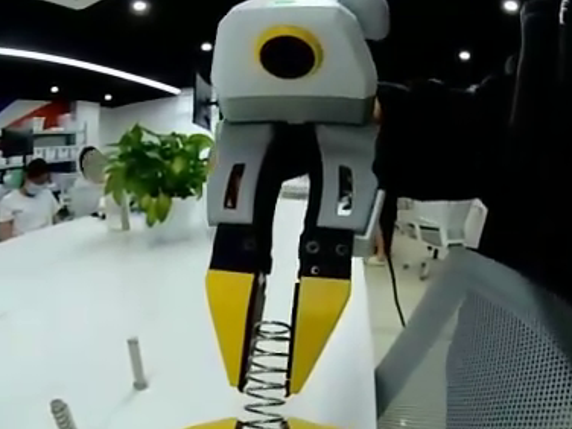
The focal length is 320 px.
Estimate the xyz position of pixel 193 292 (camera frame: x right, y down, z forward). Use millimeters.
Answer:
(-160, 133, 529)

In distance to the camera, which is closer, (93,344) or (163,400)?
(163,400)

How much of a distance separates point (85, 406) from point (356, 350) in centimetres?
32.2

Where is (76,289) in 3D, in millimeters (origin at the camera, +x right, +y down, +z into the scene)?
(-392, 126, 499)

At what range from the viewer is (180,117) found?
5.920 metres

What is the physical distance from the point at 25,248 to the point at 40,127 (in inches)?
218.34

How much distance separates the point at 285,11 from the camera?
0.370 ft

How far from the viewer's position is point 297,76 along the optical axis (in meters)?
0.134

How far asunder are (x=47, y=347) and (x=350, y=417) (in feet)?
1.250

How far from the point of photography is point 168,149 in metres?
0.802

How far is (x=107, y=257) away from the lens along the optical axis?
2.325 ft

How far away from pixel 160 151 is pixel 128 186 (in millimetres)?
124

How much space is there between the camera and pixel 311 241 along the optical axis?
13.4cm

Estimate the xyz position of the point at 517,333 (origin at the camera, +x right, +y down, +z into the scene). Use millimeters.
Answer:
(180, 81, 186)

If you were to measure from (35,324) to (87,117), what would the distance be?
6790 mm

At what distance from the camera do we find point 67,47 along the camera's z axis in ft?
10.863

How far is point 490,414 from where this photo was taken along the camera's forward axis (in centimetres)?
15.7

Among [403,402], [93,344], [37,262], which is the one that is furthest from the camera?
[37,262]

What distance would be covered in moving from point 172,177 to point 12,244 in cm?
68.5

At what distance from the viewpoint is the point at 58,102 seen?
4.866 metres

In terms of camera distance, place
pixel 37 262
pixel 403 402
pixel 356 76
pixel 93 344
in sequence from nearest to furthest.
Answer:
pixel 356 76
pixel 403 402
pixel 93 344
pixel 37 262

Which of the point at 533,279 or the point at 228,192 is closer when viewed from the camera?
the point at 228,192

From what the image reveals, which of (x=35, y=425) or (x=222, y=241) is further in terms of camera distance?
(x=35, y=425)
